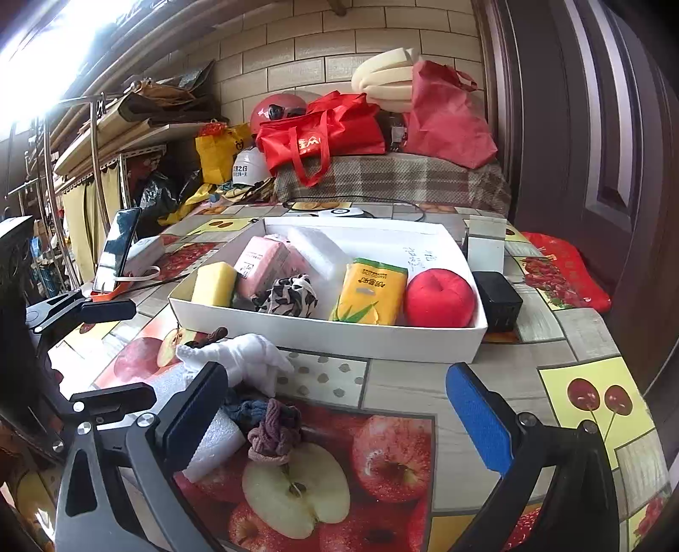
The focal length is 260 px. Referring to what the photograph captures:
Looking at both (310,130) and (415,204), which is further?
(310,130)

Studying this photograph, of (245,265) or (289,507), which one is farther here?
(245,265)

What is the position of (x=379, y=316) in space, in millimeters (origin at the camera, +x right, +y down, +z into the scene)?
(33, 23, 204)

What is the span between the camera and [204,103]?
868mm

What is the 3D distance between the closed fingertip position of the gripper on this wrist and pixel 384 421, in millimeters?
67

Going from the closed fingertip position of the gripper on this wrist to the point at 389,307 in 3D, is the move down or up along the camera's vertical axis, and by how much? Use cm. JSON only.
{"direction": "up", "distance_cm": 2.1}

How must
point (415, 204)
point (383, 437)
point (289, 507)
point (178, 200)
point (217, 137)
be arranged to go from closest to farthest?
point (289, 507) < point (383, 437) < point (415, 204) < point (217, 137) < point (178, 200)

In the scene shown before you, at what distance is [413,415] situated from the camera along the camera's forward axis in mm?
159

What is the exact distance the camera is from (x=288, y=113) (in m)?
0.76

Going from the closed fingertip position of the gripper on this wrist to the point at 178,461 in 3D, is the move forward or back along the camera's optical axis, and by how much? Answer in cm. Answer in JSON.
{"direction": "back", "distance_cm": 7.4}

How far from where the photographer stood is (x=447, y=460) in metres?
0.12

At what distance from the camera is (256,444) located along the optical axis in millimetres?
122

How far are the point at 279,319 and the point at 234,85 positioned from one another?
127.7 cm

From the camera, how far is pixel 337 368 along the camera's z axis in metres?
0.20

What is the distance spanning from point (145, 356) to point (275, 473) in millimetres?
183

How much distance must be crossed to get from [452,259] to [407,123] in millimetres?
638

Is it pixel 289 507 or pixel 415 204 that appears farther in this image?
pixel 415 204

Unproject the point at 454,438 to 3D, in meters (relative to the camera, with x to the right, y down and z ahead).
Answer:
(0.076, 0.098, 0.137)

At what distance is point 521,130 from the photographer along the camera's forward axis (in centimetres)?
48.7

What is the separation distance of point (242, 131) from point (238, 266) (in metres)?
0.94

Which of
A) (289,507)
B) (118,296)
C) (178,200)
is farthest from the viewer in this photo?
(178,200)

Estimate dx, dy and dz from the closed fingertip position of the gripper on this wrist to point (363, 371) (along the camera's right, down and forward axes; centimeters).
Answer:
(2.0, 2.9, 6.9)

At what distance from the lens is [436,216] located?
0.52 meters

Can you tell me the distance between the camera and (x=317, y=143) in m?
0.66

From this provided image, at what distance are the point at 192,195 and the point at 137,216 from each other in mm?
702

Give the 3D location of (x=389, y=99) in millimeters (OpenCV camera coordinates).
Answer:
(166, -591, 653)

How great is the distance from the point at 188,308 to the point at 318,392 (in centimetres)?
14.6
